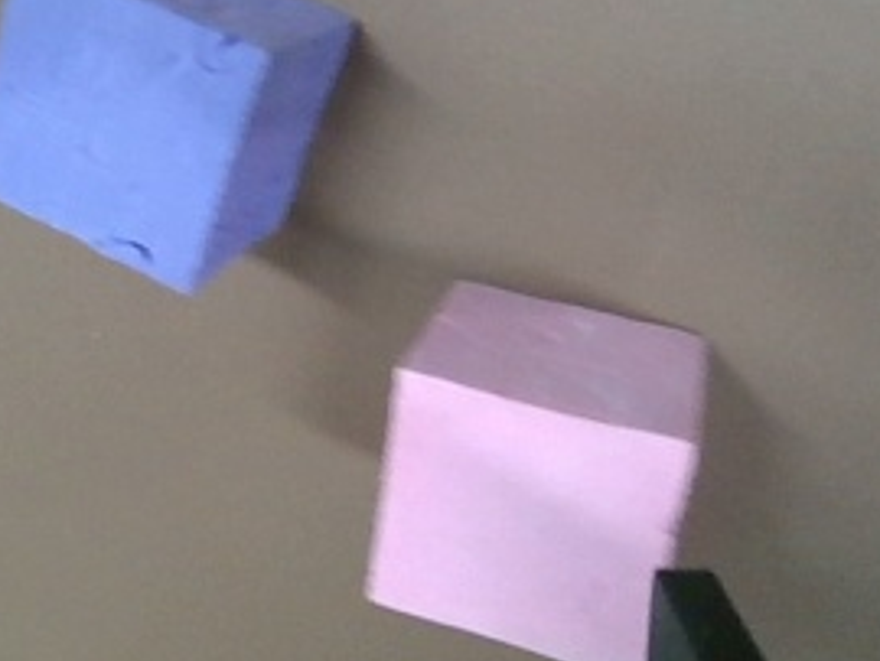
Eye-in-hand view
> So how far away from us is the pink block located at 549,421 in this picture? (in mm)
About 263mm
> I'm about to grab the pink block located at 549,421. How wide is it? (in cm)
About 6.3cm
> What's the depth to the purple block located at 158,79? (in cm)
About 27.1cm
